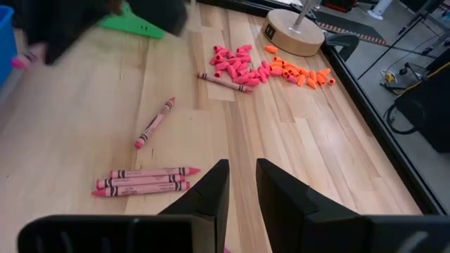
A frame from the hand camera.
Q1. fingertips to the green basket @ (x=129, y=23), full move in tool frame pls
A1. Go 6.5 inches to the left, 3.3 inches up and 12.0 inches forward.

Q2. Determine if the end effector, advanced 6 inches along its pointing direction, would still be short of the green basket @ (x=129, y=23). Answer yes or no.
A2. yes

